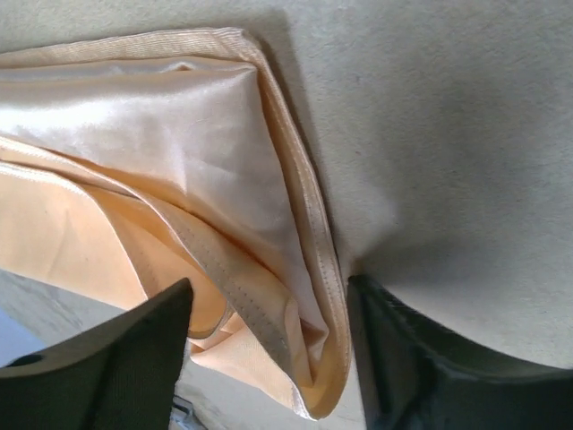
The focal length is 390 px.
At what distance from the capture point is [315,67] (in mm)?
105

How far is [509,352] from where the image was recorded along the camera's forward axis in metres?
0.14

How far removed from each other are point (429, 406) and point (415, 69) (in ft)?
0.25

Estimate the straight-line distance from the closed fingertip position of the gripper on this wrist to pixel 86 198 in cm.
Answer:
10.5

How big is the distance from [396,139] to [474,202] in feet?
0.09

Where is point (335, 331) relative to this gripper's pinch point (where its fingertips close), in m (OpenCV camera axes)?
(0.024, 0.021, 0.010)

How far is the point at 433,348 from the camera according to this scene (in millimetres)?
80

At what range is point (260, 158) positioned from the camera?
11.9 cm

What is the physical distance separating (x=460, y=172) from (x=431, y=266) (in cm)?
3.9

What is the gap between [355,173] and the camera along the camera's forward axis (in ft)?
0.40

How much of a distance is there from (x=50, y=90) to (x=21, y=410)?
0.397 ft

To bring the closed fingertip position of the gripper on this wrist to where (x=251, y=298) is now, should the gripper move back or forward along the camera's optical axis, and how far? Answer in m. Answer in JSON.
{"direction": "back", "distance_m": 0.020}

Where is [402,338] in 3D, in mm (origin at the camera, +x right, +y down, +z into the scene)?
(27, 29, 88)

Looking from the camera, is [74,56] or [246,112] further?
[74,56]

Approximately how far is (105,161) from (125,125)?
0.083 ft

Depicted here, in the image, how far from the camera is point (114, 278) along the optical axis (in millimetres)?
215

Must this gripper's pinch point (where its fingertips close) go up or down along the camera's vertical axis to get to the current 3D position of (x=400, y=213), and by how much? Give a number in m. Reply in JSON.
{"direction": "up", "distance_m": 0.027}

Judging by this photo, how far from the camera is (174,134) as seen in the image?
0.400 feet

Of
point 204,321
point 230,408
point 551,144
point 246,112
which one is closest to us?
point 551,144

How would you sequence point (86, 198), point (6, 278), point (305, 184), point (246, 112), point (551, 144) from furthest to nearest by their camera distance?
point (6, 278)
point (86, 198)
point (305, 184)
point (246, 112)
point (551, 144)

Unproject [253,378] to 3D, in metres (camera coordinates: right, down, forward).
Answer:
(-0.014, 0.071, 0.165)

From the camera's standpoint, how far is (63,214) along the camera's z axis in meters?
0.21

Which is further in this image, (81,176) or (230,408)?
(230,408)

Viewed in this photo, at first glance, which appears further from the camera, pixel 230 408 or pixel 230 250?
pixel 230 408

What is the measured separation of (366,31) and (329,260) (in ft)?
0.26

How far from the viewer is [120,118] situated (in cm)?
12.7

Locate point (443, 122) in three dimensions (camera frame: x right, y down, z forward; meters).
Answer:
(0.041, -0.024, 0.098)
